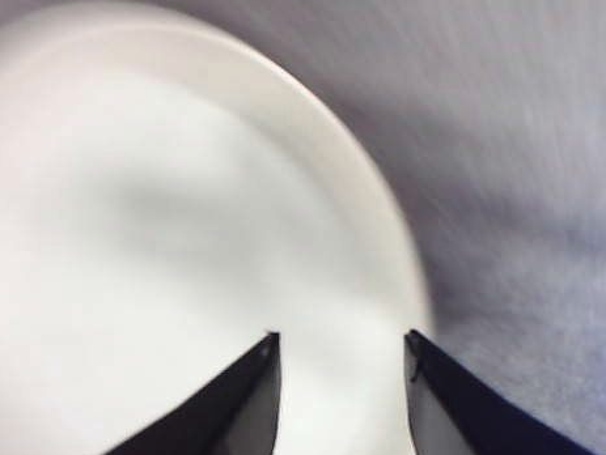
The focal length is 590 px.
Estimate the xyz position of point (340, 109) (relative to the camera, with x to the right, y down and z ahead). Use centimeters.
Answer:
(1.3, -3.9, 19.8)

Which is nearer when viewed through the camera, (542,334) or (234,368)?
(234,368)

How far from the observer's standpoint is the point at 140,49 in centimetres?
20.6

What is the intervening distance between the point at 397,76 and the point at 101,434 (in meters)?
0.18

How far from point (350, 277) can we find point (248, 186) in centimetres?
4.8

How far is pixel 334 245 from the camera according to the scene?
0.20 m

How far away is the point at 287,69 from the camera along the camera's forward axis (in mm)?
202

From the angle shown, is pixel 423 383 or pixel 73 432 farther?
pixel 73 432

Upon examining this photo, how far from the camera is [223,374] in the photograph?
0.11 m

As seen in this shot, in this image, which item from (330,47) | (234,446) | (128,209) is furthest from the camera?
(128,209)

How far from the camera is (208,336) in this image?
0.741 ft

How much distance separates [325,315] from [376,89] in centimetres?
7.8

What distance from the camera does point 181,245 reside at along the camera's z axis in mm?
224

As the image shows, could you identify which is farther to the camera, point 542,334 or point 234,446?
point 542,334

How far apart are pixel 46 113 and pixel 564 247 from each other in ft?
0.63

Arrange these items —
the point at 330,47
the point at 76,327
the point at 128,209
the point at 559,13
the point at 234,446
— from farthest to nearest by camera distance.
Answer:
the point at 76,327 → the point at 128,209 → the point at 330,47 → the point at 559,13 → the point at 234,446

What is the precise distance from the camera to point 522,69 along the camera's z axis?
0.17 meters

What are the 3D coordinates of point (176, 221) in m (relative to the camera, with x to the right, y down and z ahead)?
(-0.047, -0.002, 0.223)

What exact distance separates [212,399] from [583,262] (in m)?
0.13

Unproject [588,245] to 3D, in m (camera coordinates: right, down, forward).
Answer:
(0.086, 0.005, 0.175)

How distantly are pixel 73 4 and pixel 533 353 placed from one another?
0.683ft

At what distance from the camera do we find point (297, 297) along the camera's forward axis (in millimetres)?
208

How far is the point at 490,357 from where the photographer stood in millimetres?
192
